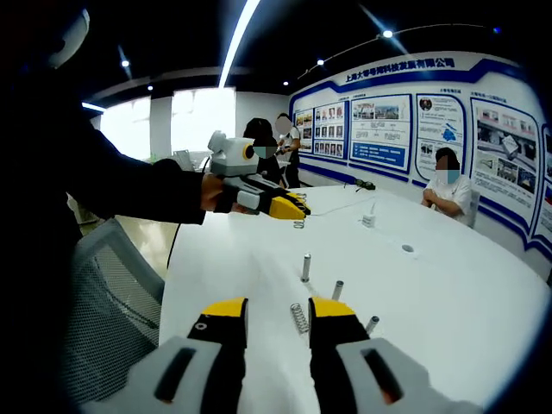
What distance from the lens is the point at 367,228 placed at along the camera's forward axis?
1.770 ft

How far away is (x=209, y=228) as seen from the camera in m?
0.53

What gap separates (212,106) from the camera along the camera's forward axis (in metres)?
3.74

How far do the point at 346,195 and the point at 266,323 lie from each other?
79.9cm

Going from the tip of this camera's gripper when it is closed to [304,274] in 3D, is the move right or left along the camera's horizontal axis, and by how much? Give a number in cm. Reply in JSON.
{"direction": "right", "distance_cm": 4.4}

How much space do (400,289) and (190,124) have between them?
4.79m

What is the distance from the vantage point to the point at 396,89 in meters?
1.58

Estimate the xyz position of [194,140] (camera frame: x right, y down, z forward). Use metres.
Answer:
(-2.076, -1.807, 3.871)

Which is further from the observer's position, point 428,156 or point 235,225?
point 428,156

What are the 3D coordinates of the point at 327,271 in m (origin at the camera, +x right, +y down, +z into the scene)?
(0.100, 0.119, 0.352)

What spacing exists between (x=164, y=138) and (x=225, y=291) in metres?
4.70

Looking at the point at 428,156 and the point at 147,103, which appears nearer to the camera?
the point at 428,156

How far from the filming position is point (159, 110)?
3.25 meters

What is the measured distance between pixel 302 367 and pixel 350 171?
3058mm

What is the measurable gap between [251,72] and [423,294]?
4.74m

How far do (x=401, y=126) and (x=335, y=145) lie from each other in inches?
57.24

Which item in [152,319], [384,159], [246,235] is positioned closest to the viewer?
[152,319]

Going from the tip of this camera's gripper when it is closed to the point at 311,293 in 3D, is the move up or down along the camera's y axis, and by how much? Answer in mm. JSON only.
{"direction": "down", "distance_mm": 80}

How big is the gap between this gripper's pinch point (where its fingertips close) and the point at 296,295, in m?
0.19

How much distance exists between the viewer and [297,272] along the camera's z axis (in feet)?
1.14

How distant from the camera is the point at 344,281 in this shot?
0.32m

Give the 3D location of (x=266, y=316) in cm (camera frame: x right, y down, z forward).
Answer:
(-1.8, 15.9, 24.6)

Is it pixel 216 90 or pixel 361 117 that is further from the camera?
pixel 216 90

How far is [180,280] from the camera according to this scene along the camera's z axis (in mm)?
305

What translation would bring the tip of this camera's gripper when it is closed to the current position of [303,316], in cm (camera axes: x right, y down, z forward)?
(3.3, 9.5, 11.8)

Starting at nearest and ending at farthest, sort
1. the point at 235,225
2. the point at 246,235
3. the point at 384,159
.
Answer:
the point at 246,235 < the point at 235,225 < the point at 384,159

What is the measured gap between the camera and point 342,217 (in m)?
0.62
